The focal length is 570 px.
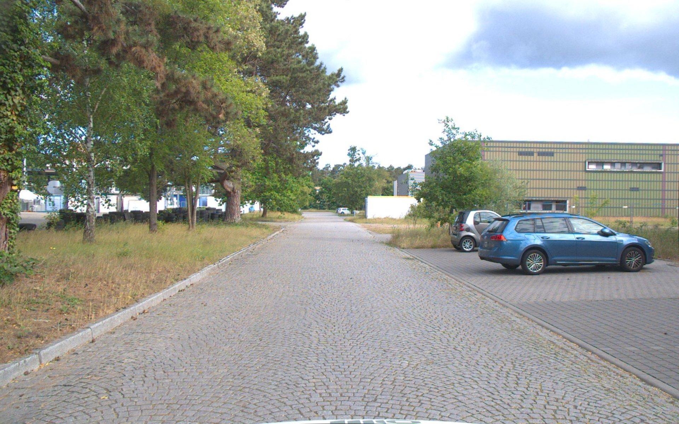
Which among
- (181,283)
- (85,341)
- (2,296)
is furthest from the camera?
(181,283)

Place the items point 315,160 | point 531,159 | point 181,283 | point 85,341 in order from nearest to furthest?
point 85,341 → point 181,283 → point 315,160 → point 531,159

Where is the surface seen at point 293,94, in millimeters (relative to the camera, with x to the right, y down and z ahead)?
(-2684, -5606, 29535)

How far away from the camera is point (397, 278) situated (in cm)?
1276

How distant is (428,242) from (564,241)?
33.3 feet

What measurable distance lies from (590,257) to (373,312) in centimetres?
849

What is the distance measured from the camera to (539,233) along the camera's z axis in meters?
14.5

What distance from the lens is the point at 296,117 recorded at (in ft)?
90.6

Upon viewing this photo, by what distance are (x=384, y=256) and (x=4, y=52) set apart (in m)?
12.9

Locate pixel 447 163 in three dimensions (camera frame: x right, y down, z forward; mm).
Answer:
(4646, -1950, 25917)

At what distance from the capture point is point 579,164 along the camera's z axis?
78.4 m

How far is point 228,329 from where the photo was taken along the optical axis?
7319 millimetres

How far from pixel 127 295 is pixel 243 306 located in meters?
1.82

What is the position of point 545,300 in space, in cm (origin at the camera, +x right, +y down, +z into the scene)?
(369, 161, 1048)

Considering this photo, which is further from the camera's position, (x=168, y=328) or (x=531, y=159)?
(x=531, y=159)

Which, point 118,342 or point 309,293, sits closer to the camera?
point 118,342

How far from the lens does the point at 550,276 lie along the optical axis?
13650 millimetres

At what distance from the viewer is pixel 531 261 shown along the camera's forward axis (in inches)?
568

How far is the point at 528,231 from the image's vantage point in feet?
47.7

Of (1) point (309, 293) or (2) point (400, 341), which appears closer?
(2) point (400, 341)

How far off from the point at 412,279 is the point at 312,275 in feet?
7.51

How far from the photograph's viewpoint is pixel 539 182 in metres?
78.1

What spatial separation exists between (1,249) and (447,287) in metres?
8.01
